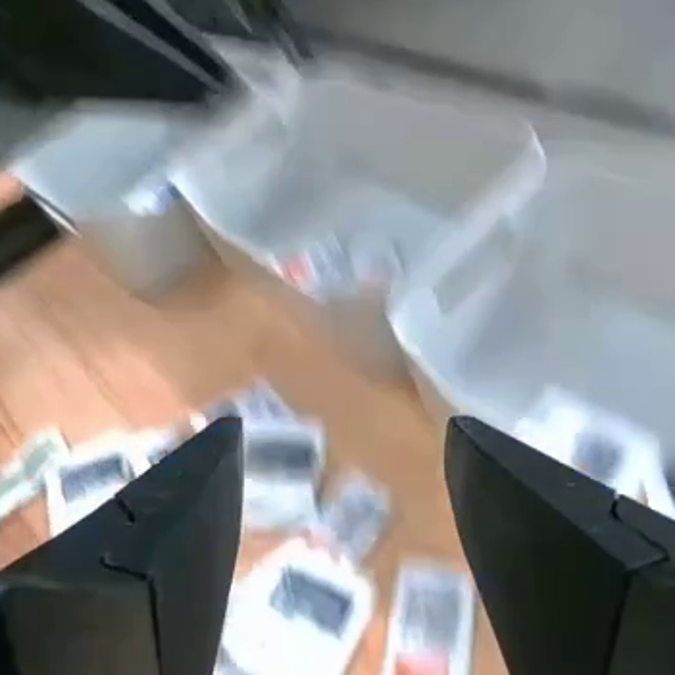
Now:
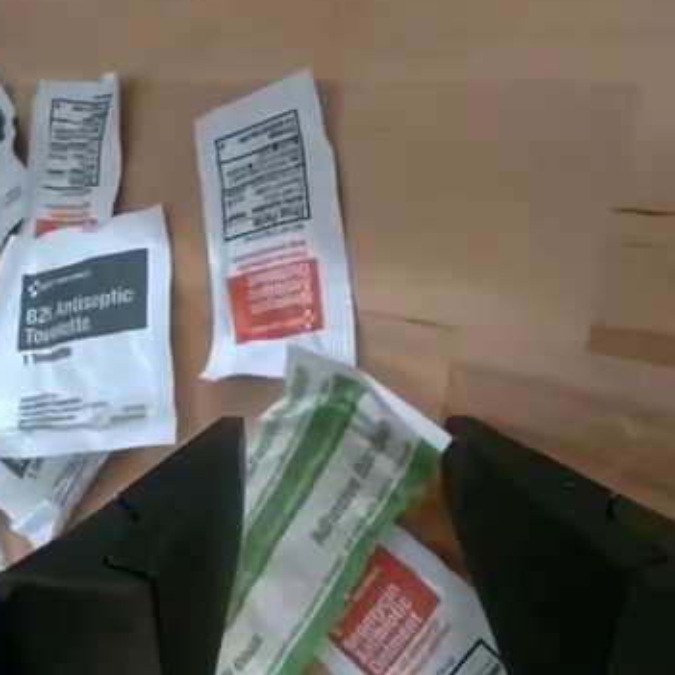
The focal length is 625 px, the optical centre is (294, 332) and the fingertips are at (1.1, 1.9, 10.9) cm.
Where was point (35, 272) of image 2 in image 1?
[296, 568]
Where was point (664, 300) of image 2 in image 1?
out of view
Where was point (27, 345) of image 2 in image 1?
[274, 606]
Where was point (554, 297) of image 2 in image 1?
out of view
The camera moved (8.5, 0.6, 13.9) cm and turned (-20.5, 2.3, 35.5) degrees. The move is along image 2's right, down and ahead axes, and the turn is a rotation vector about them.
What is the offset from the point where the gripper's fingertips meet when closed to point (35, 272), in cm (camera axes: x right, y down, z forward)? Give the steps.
Match in image 1: (296, 568)
Lens distortion: small
Corrected for the turn = (296, 568) rotated by (20.5, -2.3, -35.5) degrees = (336, 313)
Disparity in x = 336 - 35 = 301 px
Pixels from centre = 336 - 294 = 42 px
Depth = (focal length * move right - pixels from centre * move ahead) / disparity = (625 * 8.5 - 42 * 13.9) / 301 = (5312.5 - 583.8) / 301 = 4728.7 / 301 = 15.7 cm
Right of the camera = (x - centre x) * depth / focal length = (35 - 294) * 15.7 / 625 = -6.5 cm
Down from the camera = (y - centre y) * depth / focal length = (272 - 332) * 15.7 / 625 = -1.5 cm
Offset = (right, down, depth) - fingertips = (-6.5, -1.5, 15.7) - (1.1, 1.9, 10.9) = (-7.6, -3.4, 4.8) cm
Would closing now pinch that exact spot? no
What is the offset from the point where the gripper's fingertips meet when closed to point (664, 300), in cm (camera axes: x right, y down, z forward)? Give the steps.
Match in image 1: out of view, so can't triangulate
Depth: about 9.7 cm
Right of the camera = (x - centre x) * depth / focal length = (664 - 294) * 9.7 / 625 = 5.7 cm
Down from the camera = (y - centre y) * depth / focal length = (300 - 332) * 9.7 / 625 = -0.5 cm
Offset = (right, down, depth) - fingertips = (5.7, -0.5, 9.7) - (1.1, 1.9, 10.9) = (4.6, -2.4, -1.2) cm
Would closing now pinch that exact spot? no
